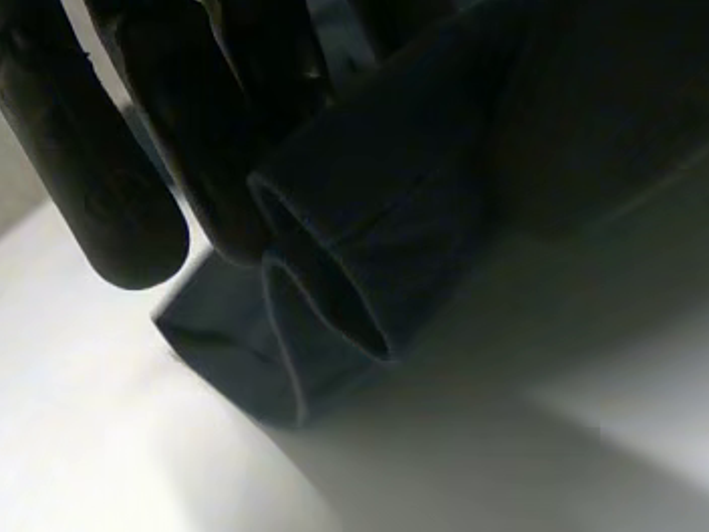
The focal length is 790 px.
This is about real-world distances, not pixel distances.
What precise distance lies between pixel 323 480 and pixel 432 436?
0.033 meters

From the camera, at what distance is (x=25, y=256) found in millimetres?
563

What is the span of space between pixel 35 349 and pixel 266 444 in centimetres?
21.5

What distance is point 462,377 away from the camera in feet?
0.707

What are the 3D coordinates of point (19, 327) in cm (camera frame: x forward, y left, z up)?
(44.8, 19.1, -3.5)

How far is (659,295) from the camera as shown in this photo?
7.89 inches

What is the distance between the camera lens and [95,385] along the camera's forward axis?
333 millimetres

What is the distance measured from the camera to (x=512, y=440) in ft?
0.622

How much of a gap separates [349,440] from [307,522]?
0.026 meters

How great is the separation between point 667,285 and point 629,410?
0.040m

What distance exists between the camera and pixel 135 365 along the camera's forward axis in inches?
12.89

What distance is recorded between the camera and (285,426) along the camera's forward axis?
0.789 ft

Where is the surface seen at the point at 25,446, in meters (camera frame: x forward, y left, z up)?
(0.324, 0.137, -0.075)

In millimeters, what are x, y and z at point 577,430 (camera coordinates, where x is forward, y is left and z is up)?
(182, -51, -38)

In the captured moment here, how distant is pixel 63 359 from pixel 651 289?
27.6 centimetres

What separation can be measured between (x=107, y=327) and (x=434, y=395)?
21.1cm

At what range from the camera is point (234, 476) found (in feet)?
0.774

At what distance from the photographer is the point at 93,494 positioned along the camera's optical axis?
0.269 meters
